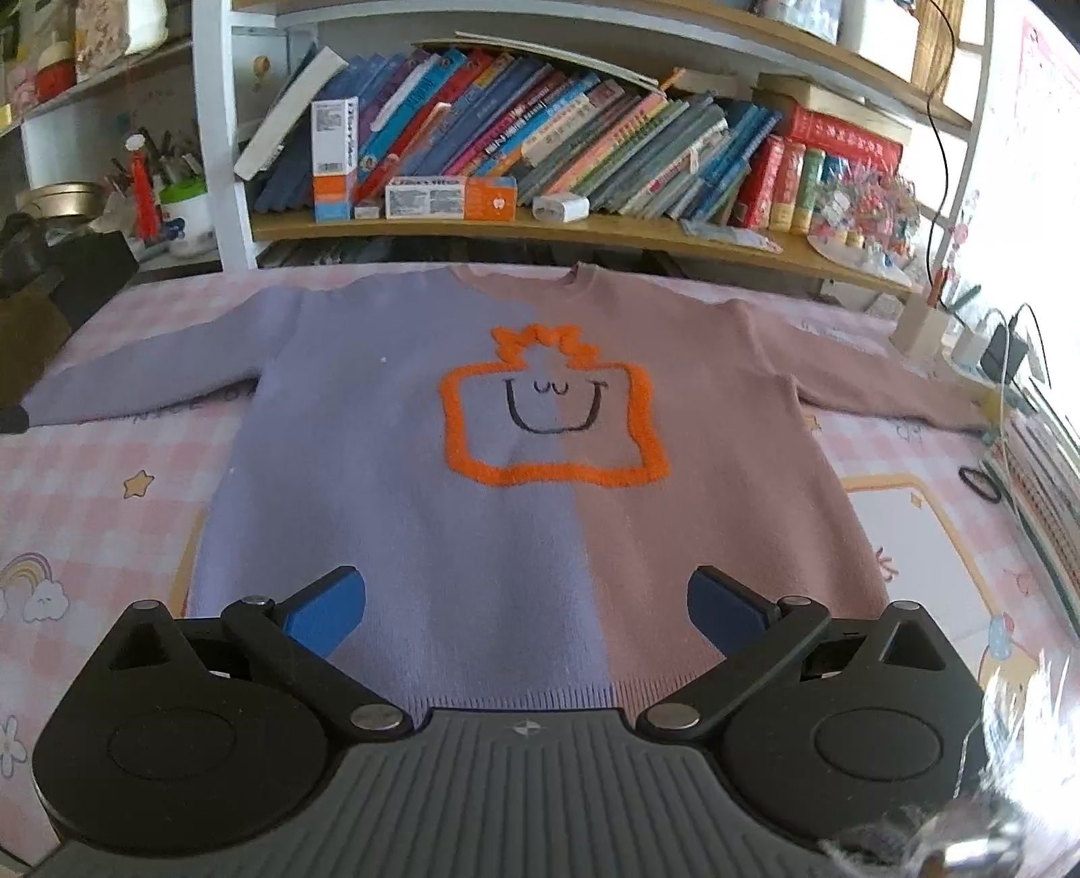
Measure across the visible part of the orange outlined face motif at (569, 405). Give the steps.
True size ≈ 13.7 cm
Endpoints: (442, 404), (650, 406)
Apparent size = √((650 - 442)² + (406 - 404)²) = 208 px
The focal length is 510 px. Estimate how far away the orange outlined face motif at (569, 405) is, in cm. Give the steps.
Distance from the camera = focal length × true size / apparent size = 510 × 13.7 / 208 = 33.6 cm
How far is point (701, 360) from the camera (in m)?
0.38
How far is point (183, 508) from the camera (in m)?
0.25
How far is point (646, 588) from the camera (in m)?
0.23
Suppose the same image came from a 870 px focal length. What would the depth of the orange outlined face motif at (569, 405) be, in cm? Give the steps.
Distance from the camera = focal length × true size / apparent size = 870 × 13.7 / 208 = 57.3 cm
